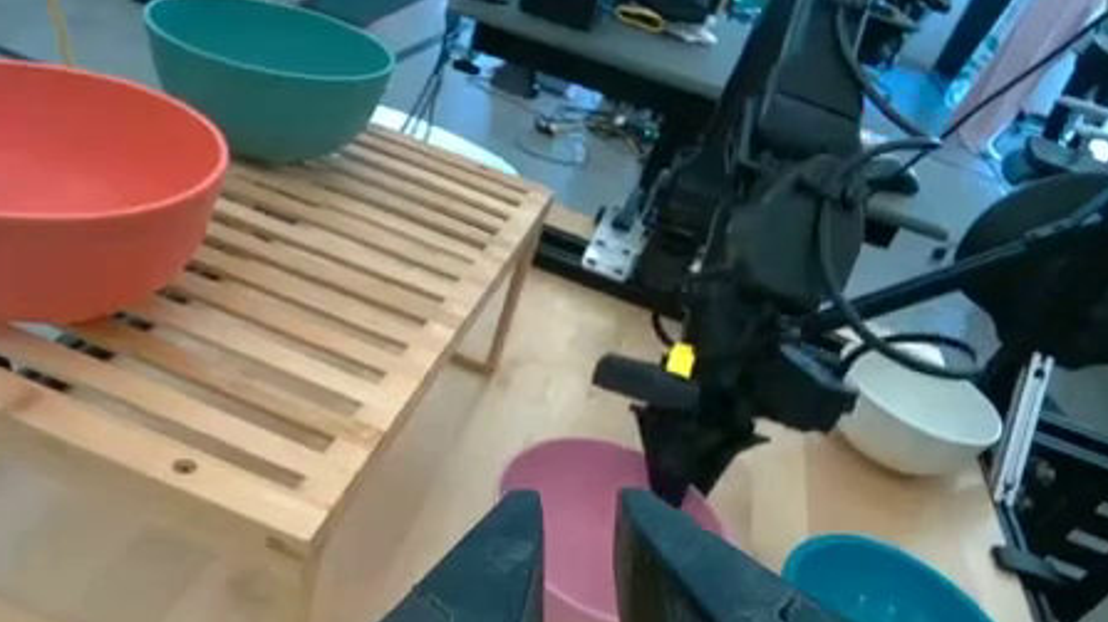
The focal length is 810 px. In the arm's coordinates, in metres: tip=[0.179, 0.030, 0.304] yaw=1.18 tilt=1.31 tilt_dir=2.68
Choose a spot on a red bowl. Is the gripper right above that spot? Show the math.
Red bowl: at (21, 174)
Where the gripper would land: below the picture
Offset right in the picture ≈ -0.217 m
Offset up in the picture ≈ 0.282 m
Picture right, in the arm's axes = (cos(yaw), sin(yaw)) = (cos(1.18), sin(1.18)) = (0.381, 0.925)
Picture up, in the arm's axes = (-sin(yaw), cos(yaw)) = (-0.925, 0.381)
Move = offset right × picture right + offset up × picture up = -0.217 × (0.381, 0.925) + 0.282 × (-0.925, 0.381) = (-0.344, -0.093) m
Target = tip + move = (0.179, 0.030) + (-0.344, -0.093) = (-0.165, -0.063) m
Length of the move = √((-0.344)² + (-0.093)²) = 0.356 m
Lined up (within 0.02 m)? 0.356 ≥ 0.02, so no
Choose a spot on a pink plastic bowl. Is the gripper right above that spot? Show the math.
Pink plastic bowl: at (578, 469)
Where the gripper would land: below the picture
Offset right in the picture ≈ 0.103 m
Offset up in the picture ≈ 0.323 m
Picture right, in the arm's axes = (cos(yaw), sin(yaw)) = (cos(1.18), sin(1.18)) = (0.381, 0.925)
Picture up, in the arm's axes = (-sin(yaw), cos(yaw)) = (-0.925, 0.381)
Move = offset right × picture right + offset up × picture up = 0.103 × (0.381, 0.925) + 0.323 × (-0.925, 0.381) = (-0.260, 0.218) m
Target = tip + move = (0.179, 0.030) + (-0.260, 0.218) = (-0.081, 0.248) m
Length of the move = √((-0.260)² + 0.218²) = 0.339 m
Lined up (within 0.02 m)? 0.339 ≥ 0.02, so no
